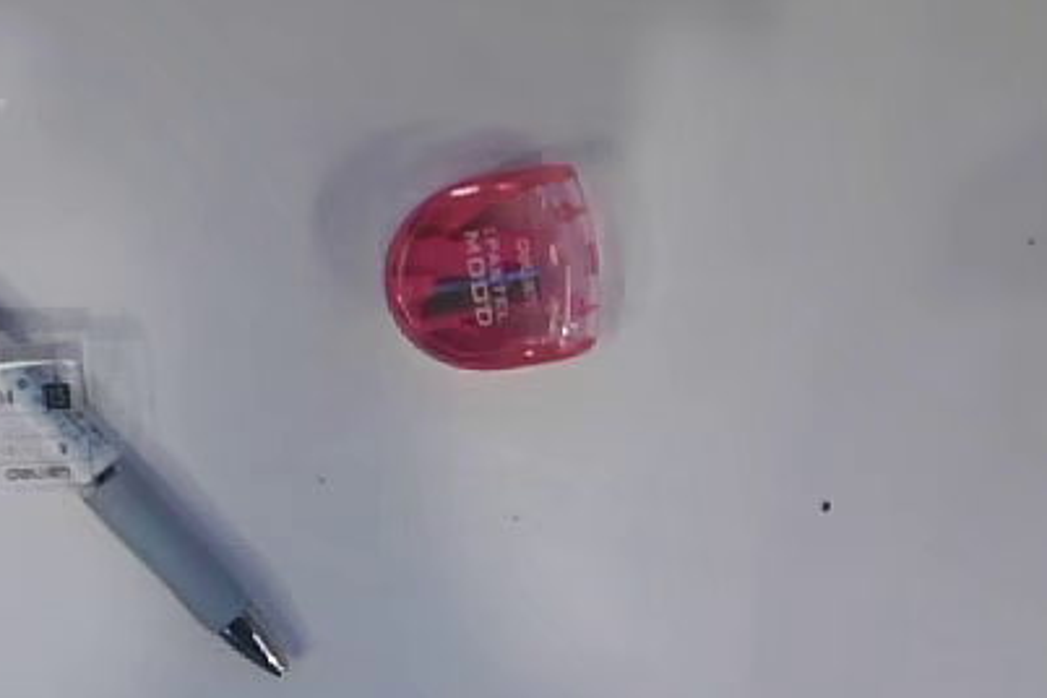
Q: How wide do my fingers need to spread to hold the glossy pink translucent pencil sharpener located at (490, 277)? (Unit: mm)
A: Roughly 41 mm
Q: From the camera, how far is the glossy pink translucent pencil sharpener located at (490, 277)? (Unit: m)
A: Roughly 0.239 m
